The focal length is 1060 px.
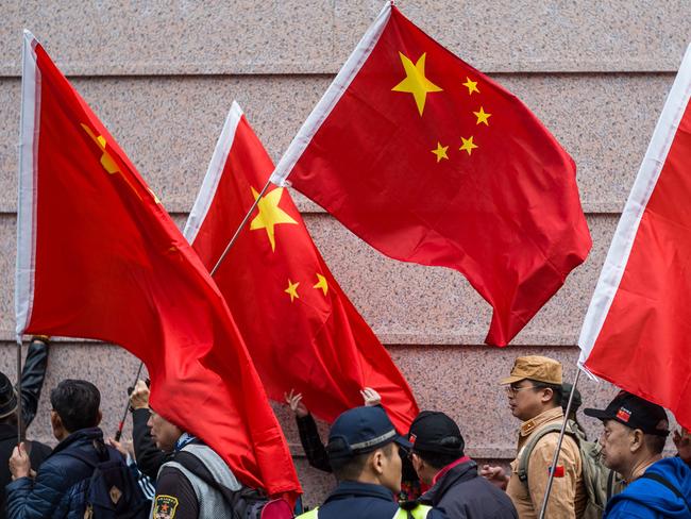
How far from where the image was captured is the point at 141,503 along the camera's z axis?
5.43 m

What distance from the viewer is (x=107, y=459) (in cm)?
531

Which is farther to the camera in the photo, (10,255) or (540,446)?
(10,255)

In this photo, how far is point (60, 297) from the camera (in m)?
5.06

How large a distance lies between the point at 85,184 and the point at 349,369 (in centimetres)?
203

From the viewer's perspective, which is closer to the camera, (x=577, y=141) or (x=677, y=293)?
(x=677, y=293)

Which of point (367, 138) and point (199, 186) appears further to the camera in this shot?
point (199, 186)

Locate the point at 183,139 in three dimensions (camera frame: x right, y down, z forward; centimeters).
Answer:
(-107, -79, 698)

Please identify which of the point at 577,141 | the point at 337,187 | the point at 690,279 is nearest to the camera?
the point at 690,279

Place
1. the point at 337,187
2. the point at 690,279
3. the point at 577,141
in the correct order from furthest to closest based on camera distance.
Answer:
the point at 577,141 → the point at 337,187 → the point at 690,279

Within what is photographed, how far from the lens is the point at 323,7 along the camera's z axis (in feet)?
22.8

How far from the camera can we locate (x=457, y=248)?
5.38 m

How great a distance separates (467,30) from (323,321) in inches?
85.5

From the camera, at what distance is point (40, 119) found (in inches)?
195

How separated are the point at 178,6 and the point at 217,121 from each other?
0.82 m

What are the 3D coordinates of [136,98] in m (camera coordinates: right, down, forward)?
(-1.38, -1.07, 7.02)

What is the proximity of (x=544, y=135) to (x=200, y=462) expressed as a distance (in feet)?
7.55

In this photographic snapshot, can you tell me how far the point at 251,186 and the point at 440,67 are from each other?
1474mm

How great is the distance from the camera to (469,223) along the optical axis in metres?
5.38

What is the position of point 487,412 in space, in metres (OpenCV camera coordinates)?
(0.89, 0.96, 6.67)

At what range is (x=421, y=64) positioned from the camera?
533cm

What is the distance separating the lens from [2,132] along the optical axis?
7090mm

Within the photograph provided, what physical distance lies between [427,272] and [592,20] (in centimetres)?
194
